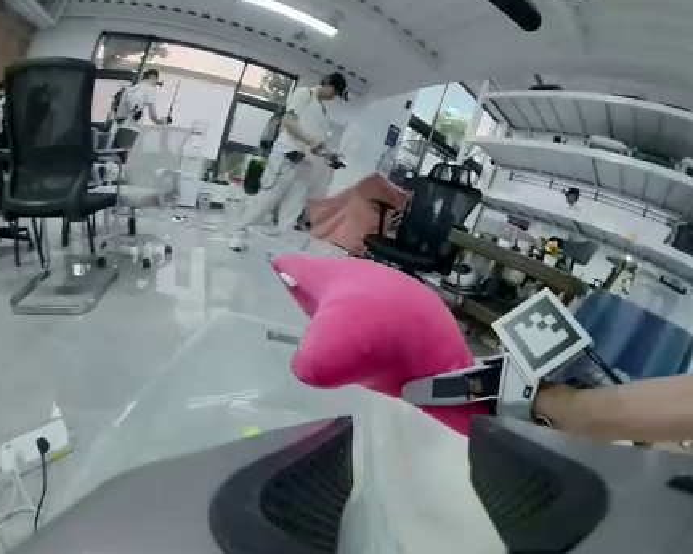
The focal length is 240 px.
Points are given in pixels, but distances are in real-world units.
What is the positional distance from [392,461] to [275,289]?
1328mm

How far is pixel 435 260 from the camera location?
1.301m

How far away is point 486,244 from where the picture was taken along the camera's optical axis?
910 millimetres

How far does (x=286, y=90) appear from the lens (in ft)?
13.004

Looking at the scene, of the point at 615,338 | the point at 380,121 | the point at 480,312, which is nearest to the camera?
the point at 615,338

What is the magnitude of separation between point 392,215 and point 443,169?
54.3 centimetres

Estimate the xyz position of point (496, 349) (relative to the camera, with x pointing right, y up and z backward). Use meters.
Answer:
(1.015, -0.502, -1.403)

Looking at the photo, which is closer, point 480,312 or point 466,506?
point 466,506

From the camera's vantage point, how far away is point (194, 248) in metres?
1.976

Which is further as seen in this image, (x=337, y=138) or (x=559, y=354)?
(x=337, y=138)

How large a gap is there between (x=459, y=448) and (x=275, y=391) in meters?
0.515

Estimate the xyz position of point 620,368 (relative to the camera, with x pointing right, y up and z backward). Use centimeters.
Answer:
(93.6, -32.0, -46.9)

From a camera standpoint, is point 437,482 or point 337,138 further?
point 337,138

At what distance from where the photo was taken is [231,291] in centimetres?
142.5

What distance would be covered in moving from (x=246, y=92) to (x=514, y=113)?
4.259 m

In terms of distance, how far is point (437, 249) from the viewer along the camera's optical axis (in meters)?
1.645

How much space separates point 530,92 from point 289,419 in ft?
7.796

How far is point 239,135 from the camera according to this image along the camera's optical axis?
13.302 ft

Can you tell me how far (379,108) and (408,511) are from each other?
5714mm

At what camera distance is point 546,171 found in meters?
1.530

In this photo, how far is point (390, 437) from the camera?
433mm

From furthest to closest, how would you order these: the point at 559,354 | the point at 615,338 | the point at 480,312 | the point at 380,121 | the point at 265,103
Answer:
the point at 380,121
the point at 265,103
the point at 480,312
the point at 615,338
the point at 559,354

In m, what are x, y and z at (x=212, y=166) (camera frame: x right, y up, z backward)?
(-2.416, 1.926, -4.051)
